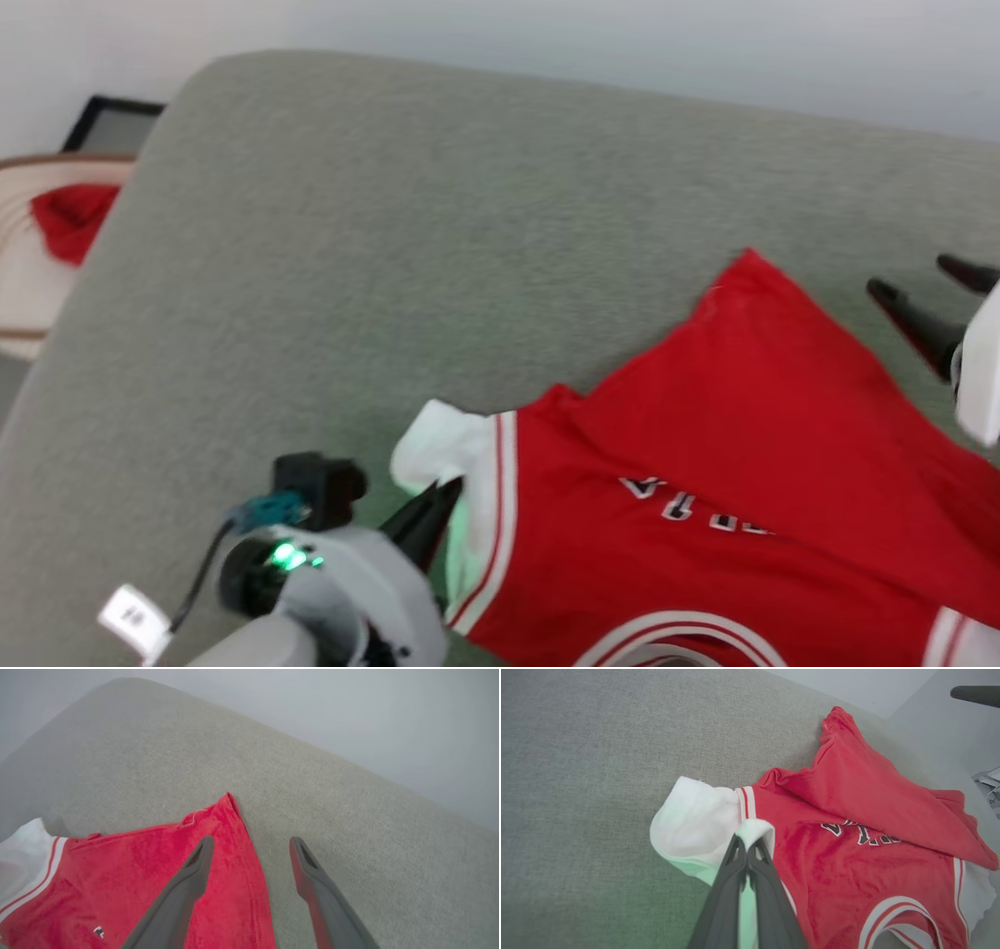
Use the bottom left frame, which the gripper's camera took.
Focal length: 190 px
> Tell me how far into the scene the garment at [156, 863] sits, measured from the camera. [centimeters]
19.7 cm
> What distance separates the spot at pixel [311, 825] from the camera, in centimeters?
22.4 cm
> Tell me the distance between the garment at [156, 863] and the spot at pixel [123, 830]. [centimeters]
7.6 cm
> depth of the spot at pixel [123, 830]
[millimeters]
235 mm
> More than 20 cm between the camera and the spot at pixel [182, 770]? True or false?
true
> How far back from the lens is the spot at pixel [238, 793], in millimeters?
249 mm
